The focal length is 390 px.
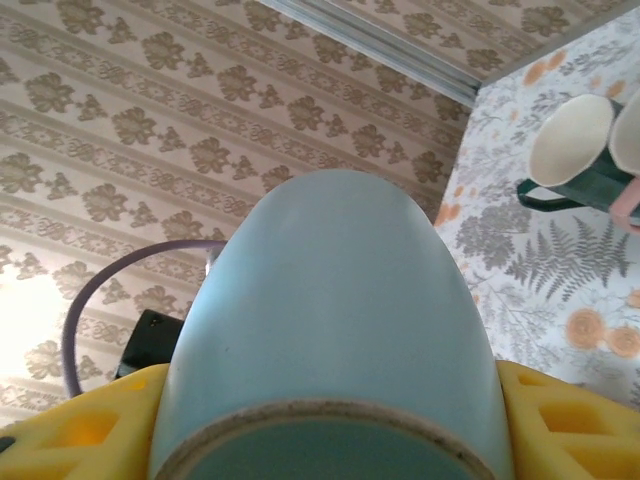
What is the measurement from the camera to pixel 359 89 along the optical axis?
2.501 ft

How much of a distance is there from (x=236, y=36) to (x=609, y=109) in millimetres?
616

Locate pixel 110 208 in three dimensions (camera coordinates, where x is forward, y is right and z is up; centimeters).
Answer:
(66.8, -36.6, 5.4)

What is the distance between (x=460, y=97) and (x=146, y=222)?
2.166 ft

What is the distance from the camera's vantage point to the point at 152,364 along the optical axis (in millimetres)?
267

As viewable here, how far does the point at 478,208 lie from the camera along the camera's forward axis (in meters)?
0.615

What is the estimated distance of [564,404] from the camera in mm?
69

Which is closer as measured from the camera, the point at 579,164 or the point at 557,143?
the point at 579,164

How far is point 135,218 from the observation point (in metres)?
0.678

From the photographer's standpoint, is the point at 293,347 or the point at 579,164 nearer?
the point at 293,347

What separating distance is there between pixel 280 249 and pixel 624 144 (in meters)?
0.314

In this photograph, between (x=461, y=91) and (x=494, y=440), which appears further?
(x=461, y=91)

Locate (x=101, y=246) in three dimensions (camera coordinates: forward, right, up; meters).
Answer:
(0.667, -0.381, -0.012)

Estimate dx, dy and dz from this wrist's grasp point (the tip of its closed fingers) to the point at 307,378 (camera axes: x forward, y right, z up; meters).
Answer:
(-0.035, -0.003, 0.015)

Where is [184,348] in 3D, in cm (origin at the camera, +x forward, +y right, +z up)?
(7.6, -2.7, -2.1)

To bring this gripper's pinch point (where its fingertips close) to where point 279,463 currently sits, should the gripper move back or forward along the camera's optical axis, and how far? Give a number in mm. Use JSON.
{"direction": "back", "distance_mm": 35}

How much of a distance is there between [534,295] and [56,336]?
736 mm

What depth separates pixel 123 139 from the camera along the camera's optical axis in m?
0.668

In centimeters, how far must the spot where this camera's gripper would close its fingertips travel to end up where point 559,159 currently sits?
34.2

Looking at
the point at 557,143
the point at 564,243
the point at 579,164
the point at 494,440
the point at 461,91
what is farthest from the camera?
the point at 461,91

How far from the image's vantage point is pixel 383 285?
0.237 feet

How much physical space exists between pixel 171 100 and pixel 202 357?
713 millimetres

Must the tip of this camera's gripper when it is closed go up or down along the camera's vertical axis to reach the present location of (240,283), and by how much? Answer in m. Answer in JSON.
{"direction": "up", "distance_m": 0.027}

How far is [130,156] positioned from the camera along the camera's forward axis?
672 millimetres

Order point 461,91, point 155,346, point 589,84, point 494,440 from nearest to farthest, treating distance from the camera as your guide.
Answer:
point 494,440 < point 155,346 < point 589,84 < point 461,91

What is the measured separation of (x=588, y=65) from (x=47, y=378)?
944 millimetres

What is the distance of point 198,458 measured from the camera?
2.28 inches
